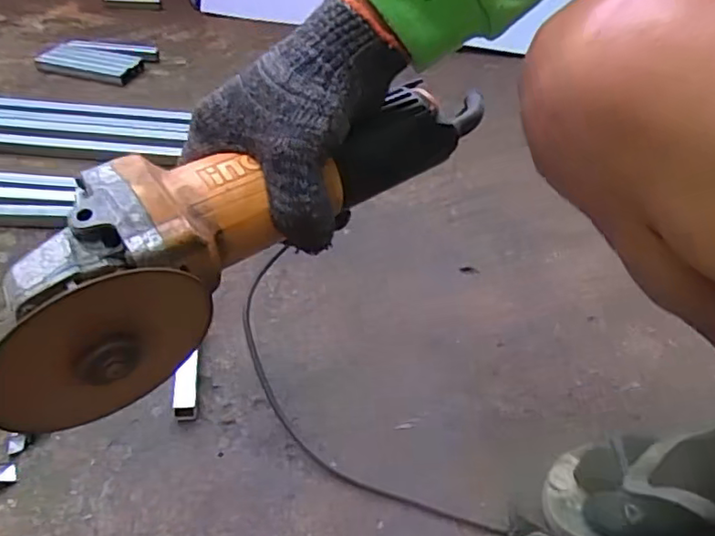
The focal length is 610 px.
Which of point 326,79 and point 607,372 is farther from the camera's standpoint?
point 607,372

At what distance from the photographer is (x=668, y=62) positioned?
243 mm

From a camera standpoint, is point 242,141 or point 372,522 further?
point 372,522

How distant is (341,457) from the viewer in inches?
22.05

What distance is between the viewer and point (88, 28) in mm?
1240

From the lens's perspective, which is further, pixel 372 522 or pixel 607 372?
pixel 607 372

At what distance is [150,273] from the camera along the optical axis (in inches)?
9.87

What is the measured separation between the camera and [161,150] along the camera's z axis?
0.893 m

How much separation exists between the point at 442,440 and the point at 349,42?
0.410m

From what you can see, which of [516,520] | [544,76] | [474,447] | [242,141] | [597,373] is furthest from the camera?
[597,373]

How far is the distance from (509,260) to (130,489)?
1.730 ft

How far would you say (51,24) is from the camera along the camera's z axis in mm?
1232

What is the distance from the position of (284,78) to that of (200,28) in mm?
1072

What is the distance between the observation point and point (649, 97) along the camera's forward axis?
0.802ft

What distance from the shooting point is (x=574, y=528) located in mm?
504

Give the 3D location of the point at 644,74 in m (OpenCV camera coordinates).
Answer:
(0.115, -0.078, 0.245)

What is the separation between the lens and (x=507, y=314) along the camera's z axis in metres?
0.729

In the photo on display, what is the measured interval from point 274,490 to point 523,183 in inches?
23.41

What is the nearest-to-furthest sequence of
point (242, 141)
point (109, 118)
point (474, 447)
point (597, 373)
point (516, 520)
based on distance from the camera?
point (242, 141)
point (516, 520)
point (474, 447)
point (597, 373)
point (109, 118)

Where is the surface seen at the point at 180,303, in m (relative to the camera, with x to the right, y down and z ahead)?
(-0.080, 0.016, 0.277)

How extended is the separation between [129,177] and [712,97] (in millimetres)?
254

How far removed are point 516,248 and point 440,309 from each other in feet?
0.551

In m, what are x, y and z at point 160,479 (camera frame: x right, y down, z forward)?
(-0.171, 0.183, 0.531)
